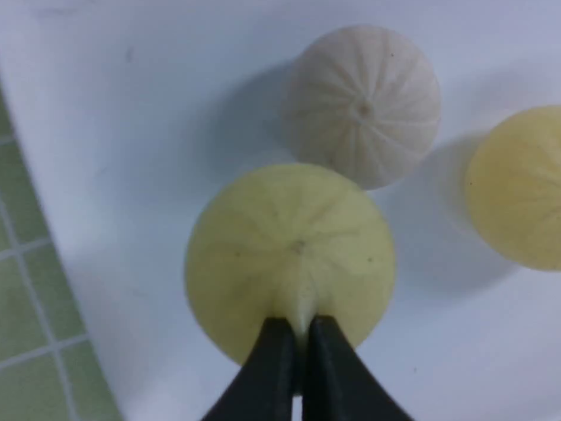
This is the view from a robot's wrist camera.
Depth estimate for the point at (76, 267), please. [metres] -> 0.183
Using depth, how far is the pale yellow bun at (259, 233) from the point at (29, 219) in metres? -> 0.120
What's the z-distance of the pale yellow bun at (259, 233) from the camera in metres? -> 0.118
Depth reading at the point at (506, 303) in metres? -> 0.201
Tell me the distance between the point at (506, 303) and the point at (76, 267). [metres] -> 0.156
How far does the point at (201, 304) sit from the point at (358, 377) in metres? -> 0.049
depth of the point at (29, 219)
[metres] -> 0.198
